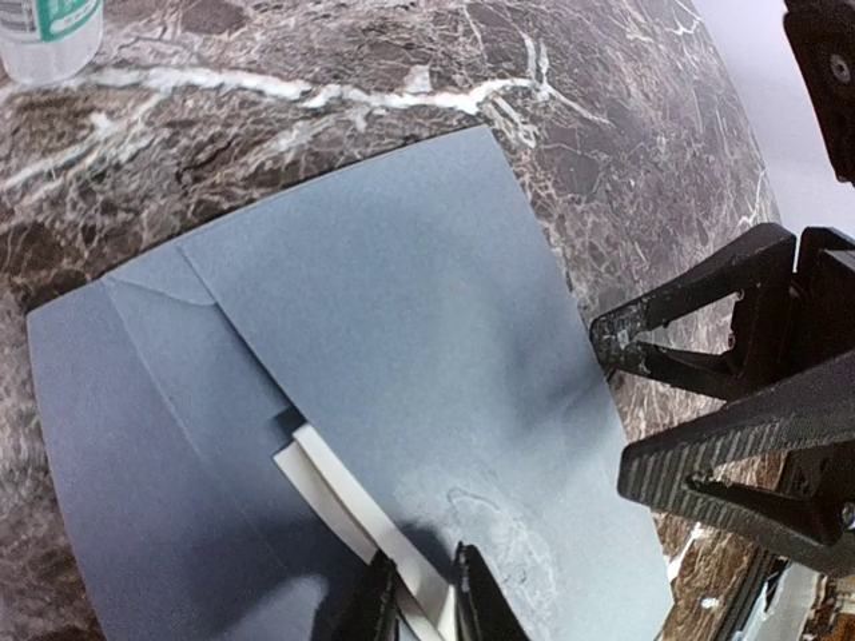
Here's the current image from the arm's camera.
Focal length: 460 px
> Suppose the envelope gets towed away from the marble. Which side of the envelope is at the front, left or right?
right
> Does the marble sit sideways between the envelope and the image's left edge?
yes
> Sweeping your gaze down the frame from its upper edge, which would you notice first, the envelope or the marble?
the marble
